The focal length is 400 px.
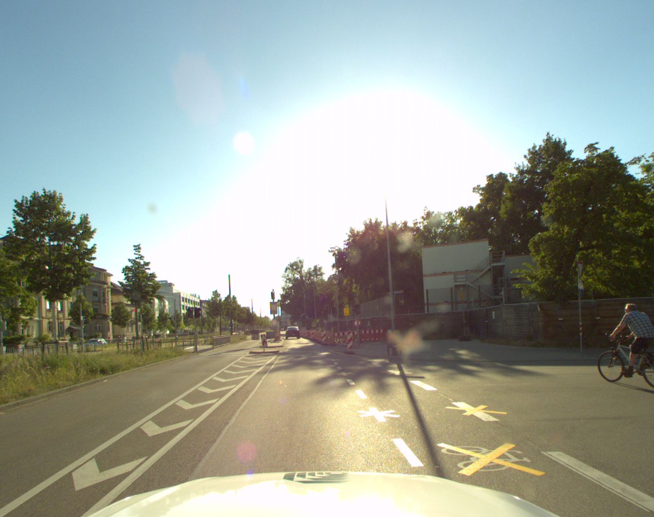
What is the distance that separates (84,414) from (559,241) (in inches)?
835

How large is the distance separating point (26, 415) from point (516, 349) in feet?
62.6

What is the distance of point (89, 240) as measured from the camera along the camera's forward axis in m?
14.3

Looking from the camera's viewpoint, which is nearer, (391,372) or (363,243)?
(391,372)

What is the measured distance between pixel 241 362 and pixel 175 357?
5.38 meters

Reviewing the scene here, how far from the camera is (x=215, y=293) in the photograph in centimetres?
4278

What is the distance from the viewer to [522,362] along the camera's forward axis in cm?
1481

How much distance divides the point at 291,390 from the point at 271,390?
22.9 inches

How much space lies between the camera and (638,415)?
602 cm

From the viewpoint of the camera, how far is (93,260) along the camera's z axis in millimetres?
14480

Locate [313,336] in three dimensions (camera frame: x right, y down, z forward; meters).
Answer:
(-1.63, 9.18, 45.99)

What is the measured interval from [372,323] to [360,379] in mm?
24235

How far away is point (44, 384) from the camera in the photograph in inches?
390

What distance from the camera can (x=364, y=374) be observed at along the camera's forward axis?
39.1 feet

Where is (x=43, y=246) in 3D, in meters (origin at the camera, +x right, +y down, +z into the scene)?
(-9.94, -0.40, 13.73)

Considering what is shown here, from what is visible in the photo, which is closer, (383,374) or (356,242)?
(383,374)

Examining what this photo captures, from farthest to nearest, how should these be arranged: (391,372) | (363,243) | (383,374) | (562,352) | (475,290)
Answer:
1. (363,243)
2. (475,290)
3. (562,352)
4. (391,372)
5. (383,374)

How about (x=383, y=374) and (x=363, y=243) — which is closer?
(x=383, y=374)

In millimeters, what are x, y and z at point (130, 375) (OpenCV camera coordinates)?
(-6885, 4018, 13169)

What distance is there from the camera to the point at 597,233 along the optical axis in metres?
18.2

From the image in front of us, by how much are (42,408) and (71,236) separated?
313 inches

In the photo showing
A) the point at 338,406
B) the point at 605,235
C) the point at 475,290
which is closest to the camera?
the point at 338,406

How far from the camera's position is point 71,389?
957 cm
